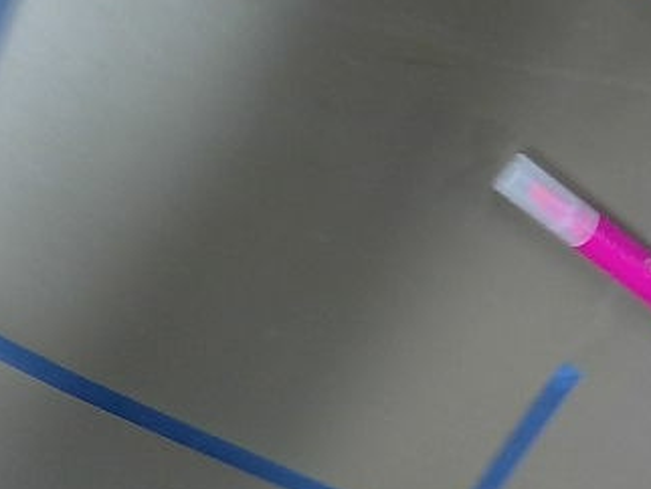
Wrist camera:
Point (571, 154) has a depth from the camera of 12.7 inches.
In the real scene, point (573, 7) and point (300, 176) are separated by 4.4 inches, point to point.
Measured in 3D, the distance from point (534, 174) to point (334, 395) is 4.7 inches.
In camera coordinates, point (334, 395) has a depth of 14.7 inches.
